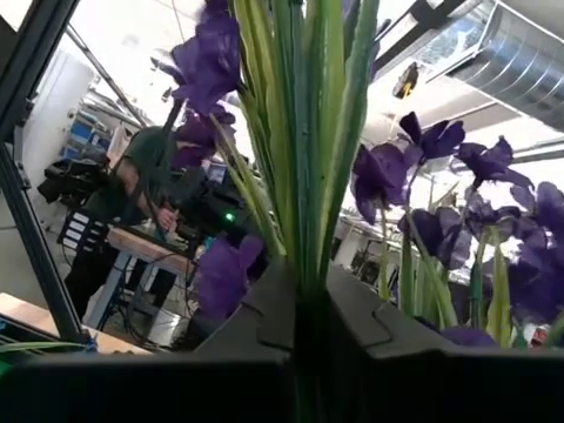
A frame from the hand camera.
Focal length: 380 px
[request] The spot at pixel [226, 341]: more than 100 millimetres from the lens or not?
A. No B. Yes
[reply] A
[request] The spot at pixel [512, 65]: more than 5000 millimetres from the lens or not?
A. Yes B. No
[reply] B
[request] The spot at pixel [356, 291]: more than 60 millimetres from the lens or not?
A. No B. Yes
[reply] B
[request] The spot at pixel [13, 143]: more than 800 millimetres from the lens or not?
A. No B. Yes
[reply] A
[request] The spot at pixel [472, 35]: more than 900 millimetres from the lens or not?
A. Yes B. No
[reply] A
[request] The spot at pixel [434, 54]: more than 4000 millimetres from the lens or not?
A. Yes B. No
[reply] B
